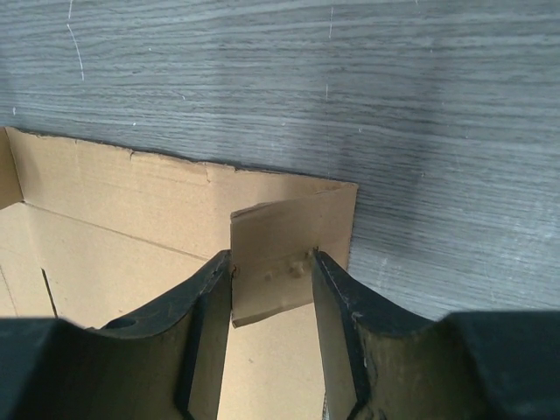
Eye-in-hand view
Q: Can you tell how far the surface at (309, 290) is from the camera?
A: 15.3 cm
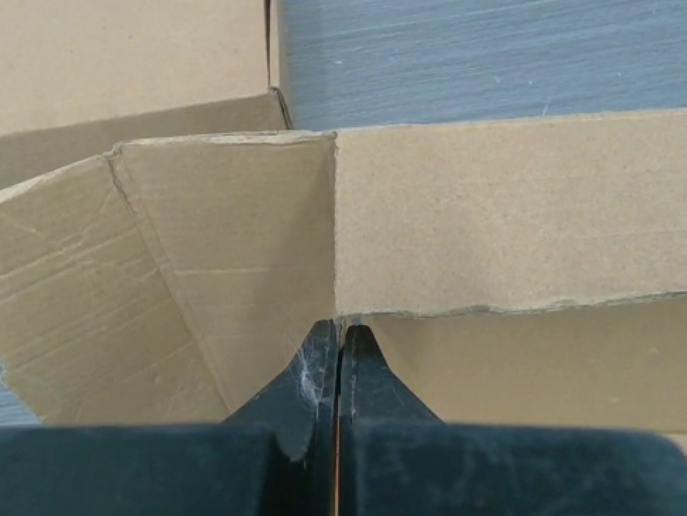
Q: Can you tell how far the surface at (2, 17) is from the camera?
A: 35.4 cm
